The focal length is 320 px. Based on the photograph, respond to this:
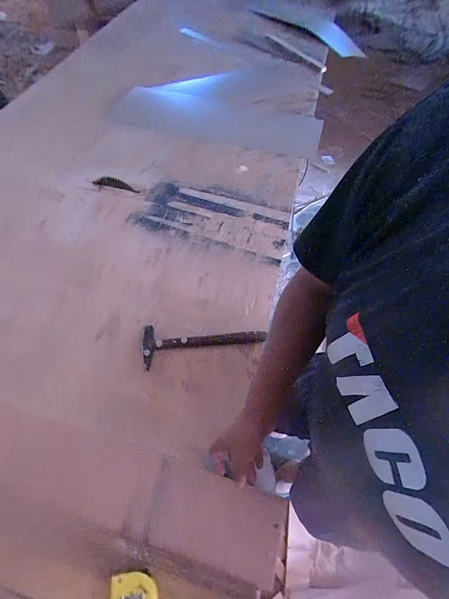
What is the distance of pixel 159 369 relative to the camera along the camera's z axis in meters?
0.684

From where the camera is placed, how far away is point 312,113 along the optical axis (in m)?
1.209

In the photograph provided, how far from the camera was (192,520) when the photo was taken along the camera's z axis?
53.4 centimetres

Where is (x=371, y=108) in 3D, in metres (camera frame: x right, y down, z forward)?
(0.964, -1.252, 2.082)

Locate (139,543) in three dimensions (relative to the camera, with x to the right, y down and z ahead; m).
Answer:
(-0.137, 0.392, 0.512)

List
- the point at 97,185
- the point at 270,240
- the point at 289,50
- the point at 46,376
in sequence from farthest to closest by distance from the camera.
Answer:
the point at 289,50
the point at 97,185
the point at 270,240
the point at 46,376

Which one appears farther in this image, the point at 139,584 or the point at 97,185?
the point at 97,185

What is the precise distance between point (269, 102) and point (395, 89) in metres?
1.615

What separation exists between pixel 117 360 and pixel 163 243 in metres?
0.340

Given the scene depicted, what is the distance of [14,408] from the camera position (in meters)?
0.623

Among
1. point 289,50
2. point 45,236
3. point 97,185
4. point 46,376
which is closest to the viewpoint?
point 46,376

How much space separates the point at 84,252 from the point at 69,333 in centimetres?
21.3

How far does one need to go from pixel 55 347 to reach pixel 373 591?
120.8cm

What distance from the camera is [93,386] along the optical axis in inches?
25.92

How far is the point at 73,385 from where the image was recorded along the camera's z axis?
65.3 centimetres

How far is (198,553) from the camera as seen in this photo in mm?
508

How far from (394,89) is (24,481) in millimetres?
2900

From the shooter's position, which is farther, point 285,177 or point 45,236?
point 285,177

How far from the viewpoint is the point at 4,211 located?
3.400ft

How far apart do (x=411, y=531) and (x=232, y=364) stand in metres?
0.459

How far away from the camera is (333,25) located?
1.624 m

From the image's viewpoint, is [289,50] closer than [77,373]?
No

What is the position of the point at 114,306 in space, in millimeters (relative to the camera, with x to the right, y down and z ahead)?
(-256, 15, 738)
